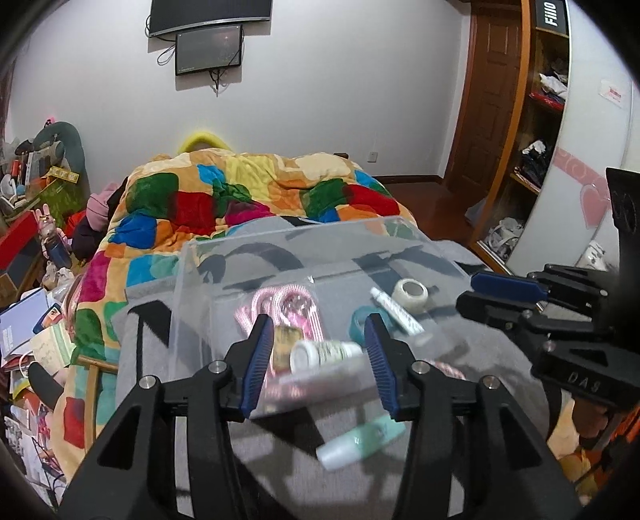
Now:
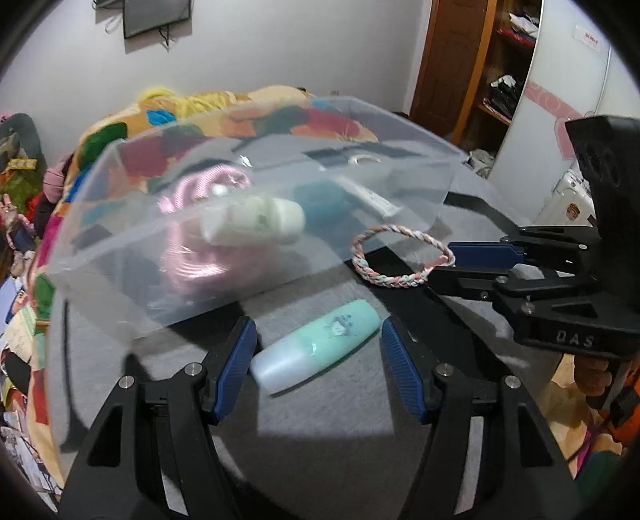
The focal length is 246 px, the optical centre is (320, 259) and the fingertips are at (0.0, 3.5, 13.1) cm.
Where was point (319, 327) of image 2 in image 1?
[364, 430]
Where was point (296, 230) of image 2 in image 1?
[357, 369]
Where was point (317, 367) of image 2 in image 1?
[360, 456]
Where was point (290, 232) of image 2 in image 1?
[355, 374]
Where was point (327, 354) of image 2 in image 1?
[368, 448]
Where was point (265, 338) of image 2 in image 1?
[325, 434]
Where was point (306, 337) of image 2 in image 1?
[354, 436]
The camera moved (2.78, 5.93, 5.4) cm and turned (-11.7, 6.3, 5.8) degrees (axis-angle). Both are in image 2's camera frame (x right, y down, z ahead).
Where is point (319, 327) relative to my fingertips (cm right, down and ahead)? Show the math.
In image 1: (364, 430)
Lens distortion: too large to triangulate
Depth ≈ 12.0 cm
Right of the camera = (x − centre x) × depth / focal length = (319 − 320) × 12.0 / 246 = 0.0 cm
Down from the camera = (y − centre y) × depth / focal length = (327 − 259) × 12.0 / 246 = 3.3 cm
From the fingertips = (right, down, depth) − fingertips = (0.0, 3.3, 12.0) − (0.0, 3.5, 13.1) = (0.0, -0.2, -1.1) cm
Is that point where the fingertips would close? yes
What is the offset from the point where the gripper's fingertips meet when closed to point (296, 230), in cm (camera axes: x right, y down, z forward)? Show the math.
In image 1: (357, 369)
Lens distortion: too large to triangulate
Depth ≈ 12.2 cm
Right of the camera = (x − centre x) × depth / focal length = (296 − 320) × 12.2 / 246 = -1.2 cm
Down from the camera = (y − centre y) × depth / focal length = (230 − 259) × 12.2 / 246 = -1.4 cm
From the fingertips = (right, down, depth) − fingertips = (-1.2, -1.4, 12.2) − (0.0, 3.5, 13.1) = (-1.2, -4.9, -0.9) cm
Is that point where the fingertips would close? no
